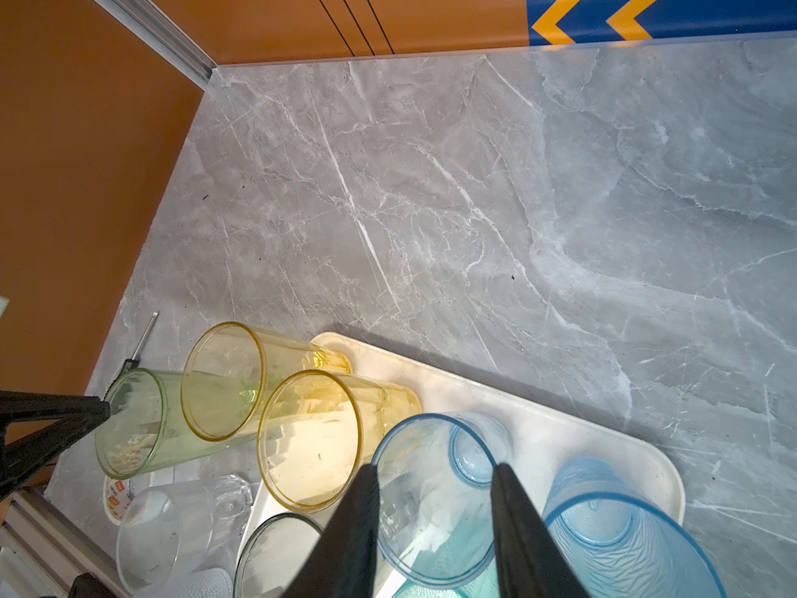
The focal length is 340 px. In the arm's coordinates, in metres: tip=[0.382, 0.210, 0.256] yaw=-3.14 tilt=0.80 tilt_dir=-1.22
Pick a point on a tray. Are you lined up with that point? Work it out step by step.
Tray: pixel (552, 437)
Where the gripper would land, going straight down: (521, 418)
Offset right in the image ~ 0.026 m
Offset up in the image ~ -0.014 m
Image right, in the arm's axes = (cos(yaw), sin(yaw)) = (cos(-3.14), sin(-3.14)) = (-1.000, -0.002)
Image up, in the arm's axes = (-sin(yaw), cos(yaw)) = (0.002, -1.000)
Move = offset right * image right + offset up * image up = 0.026 * (-1.000, -0.002) + (-0.014) * (0.002, -1.000) = (-0.026, 0.014) m
Target = tip + move = (0.382, 0.210) + (-0.026, 0.014) = (0.356, 0.224) m
Length of the move = sqrt((-0.026)**2 + 0.014**2) = 0.030 m
Lined up (within 0.02 m)? 0.030 >= 0.02, so no
